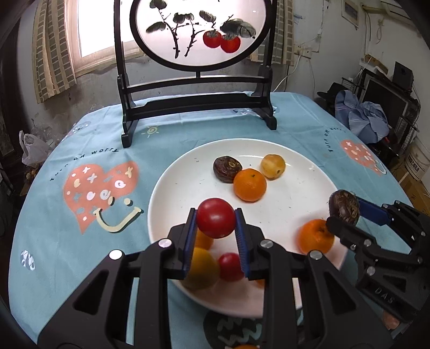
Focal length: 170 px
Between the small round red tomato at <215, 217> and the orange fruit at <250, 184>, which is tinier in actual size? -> the small round red tomato
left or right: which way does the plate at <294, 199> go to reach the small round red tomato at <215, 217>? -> left
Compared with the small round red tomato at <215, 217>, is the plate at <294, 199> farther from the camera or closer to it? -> farther
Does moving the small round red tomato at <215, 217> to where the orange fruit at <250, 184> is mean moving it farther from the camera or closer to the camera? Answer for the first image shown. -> farther
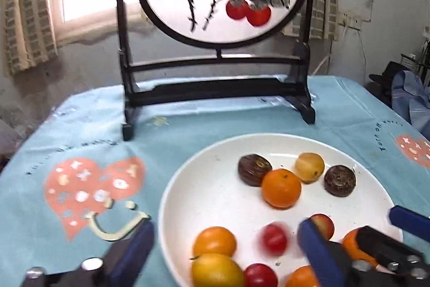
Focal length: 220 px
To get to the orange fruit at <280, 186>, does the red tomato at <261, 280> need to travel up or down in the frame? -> up
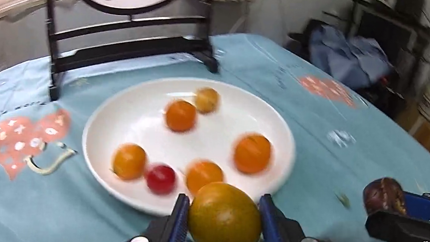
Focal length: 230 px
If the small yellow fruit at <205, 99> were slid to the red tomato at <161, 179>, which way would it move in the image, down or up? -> down
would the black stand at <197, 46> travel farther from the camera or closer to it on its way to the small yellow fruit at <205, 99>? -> closer
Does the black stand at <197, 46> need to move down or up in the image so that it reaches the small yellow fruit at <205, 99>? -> down
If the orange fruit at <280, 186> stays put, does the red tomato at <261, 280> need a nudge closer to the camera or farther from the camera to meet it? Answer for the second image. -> farther
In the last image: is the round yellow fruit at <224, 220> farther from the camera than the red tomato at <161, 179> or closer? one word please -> closer
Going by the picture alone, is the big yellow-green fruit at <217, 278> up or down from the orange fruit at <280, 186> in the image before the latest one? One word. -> down
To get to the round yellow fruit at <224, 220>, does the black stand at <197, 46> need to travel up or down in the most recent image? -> down
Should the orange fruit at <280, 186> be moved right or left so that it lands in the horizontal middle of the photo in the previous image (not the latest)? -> left
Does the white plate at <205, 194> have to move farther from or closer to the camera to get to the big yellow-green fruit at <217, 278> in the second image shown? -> closer
